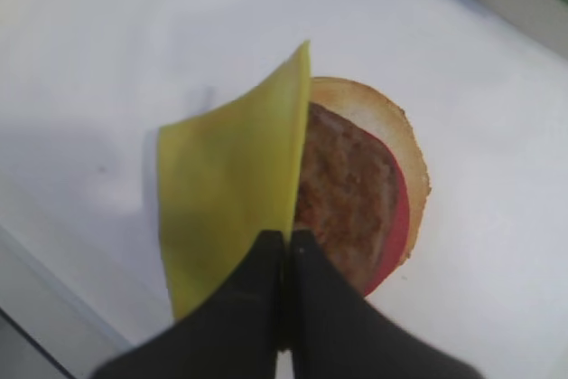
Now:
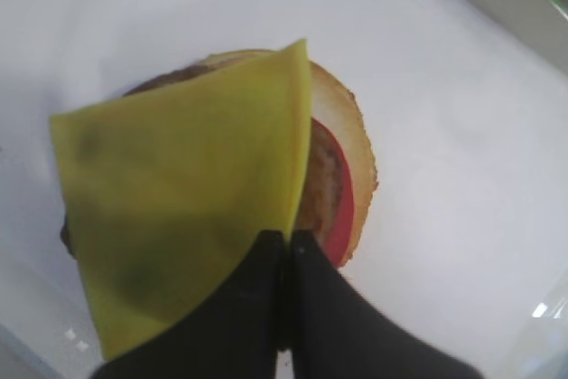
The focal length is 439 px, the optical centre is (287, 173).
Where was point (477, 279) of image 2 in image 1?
[532, 276]
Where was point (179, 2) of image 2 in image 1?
[248, 42]
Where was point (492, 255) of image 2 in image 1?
[546, 254]
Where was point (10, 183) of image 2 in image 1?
[117, 200]
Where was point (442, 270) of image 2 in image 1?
[498, 268]
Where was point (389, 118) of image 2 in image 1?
[438, 130]
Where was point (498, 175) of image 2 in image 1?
[547, 178]
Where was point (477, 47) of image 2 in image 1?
[518, 61]
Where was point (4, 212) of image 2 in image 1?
[113, 224]
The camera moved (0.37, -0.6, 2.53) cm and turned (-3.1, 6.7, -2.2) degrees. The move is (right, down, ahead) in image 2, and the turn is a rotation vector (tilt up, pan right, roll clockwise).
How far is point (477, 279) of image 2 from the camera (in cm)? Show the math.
Same point in image 1: (532, 276)
Lens distortion: small
Without the rotation = (532, 276) rotated by (3.1, -6.7, 2.2) degrees = (463, 254)
Parallax in y = 254 - 279 = -25 px
Pixels from centre = 254 - 173 = 81 px
Depth = (focal length * move down - pixels from centre * move ahead) / parallax = (439 * (-0.6) - 81 * 2.53) / (-25) = (-263.4 - 204.93) / (-25) = -468.33 / (-25) = 18.7 cm
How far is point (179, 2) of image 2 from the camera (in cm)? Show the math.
Same point in image 1: (248, 42)
Lens distortion: small
Without the rotation = (248, 42) rotated by (3.1, -6.7, 2.2) degrees = (200, 11)
Parallax in x = 200 - 179 = 21 px
Pixels from centre = 200 - 287 = -87 px
Depth = (focal length * move right - pixels from centre * move ahead) / parallax = (439 * 0.37 - (-87) * 2.53) / 21 = (162.43 - (-220.11)) / 21 = 382.54 / 21 = 18.2 cm
